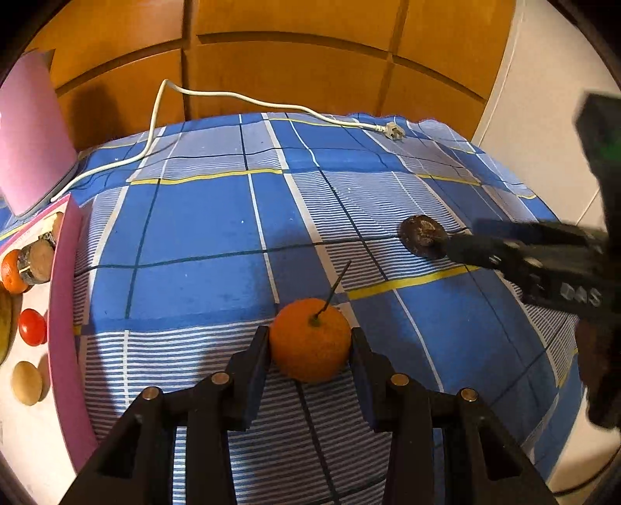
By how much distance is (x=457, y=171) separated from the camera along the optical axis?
1.081ft

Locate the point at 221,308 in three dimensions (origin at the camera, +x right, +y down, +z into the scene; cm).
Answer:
(-5.0, 2.2, 13.0)

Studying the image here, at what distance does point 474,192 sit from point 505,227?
0.692ft

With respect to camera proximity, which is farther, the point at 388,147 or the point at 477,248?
the point at 388,147

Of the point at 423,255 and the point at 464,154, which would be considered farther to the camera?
the point at 464,154

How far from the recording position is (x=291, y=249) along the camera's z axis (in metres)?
0.17

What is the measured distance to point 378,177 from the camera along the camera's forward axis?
254 millimetres

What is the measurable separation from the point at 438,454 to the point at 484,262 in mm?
112

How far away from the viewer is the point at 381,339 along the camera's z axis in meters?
0.13

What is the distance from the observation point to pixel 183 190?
192 millimetres

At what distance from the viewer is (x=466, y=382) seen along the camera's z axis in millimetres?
115

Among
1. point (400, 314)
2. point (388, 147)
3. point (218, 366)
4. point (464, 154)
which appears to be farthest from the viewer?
point (464, 154)

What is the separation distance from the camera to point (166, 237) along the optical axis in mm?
156

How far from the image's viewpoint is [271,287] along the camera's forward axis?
0.475 feet

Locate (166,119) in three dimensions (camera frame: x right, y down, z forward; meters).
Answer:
(-0.255, -0.271, 0.308)

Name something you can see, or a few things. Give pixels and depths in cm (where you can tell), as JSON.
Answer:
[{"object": "blue checked cloth", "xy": [202, 218], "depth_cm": 17.4}, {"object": "beige round fruit", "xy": [26, 383]}, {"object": "dark fruit", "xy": [421, 235], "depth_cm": 17.0}, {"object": "orange", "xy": [309, 350], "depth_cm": 9.5}, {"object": "pink-rimmed tray", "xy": [64, 311]}, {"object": "red tomato", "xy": [33, 326]}]

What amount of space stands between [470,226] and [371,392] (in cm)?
24.6

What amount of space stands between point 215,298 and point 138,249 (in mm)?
79
